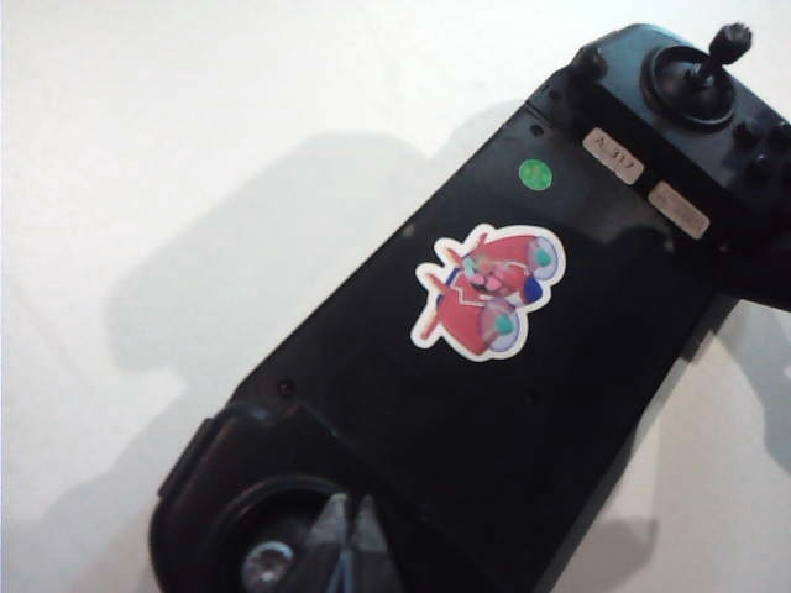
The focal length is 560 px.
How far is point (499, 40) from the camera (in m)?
0.199
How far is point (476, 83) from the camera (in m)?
0.191
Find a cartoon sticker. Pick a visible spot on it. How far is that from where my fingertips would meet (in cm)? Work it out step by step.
Where the fingertips would meet: pixel (351, 522), depth ≈ 9.5 cm
Cartoon sticker: pixel (488, 290), depth ≈ 14.8 cm
Ahead = object depth − fingertip depth = 14.8 − 9.5 = 5.3 cm
Right of the fingertips ≈ 3.1 cm
Down from the fingertips ≈ -4.0 cm
Distance = √(ahead² + right² + down²) = √(5.3² + 3.1² + (-4.0)²) = 7.3 cm
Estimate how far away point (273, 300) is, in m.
0.154
